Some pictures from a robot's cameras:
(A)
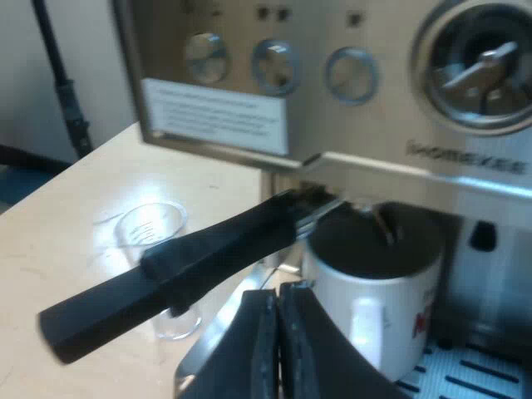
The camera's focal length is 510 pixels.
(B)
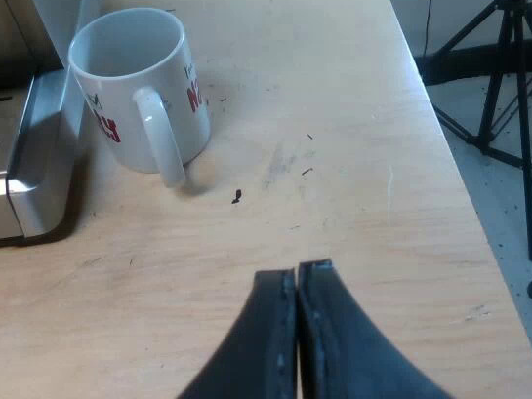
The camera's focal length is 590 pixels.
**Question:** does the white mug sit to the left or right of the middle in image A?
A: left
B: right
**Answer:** B

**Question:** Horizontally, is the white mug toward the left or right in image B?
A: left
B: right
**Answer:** A

